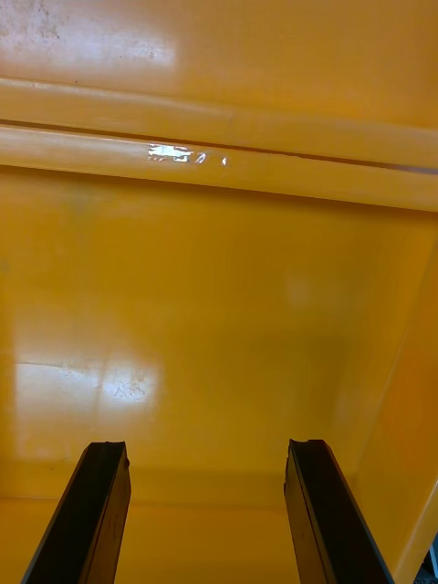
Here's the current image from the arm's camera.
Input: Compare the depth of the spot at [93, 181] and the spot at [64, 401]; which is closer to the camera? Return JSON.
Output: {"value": "spot at [93, 181]"}
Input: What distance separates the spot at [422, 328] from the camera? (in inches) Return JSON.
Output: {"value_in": 9.3}
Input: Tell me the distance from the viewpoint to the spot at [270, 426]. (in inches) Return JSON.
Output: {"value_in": 10.8}
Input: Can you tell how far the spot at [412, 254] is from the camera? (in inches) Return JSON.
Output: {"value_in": 9.0}
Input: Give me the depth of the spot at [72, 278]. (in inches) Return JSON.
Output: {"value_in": 8.8}
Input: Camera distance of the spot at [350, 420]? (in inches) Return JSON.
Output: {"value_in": 10.8}
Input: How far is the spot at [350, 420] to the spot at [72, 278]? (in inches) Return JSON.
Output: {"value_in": 9.0}
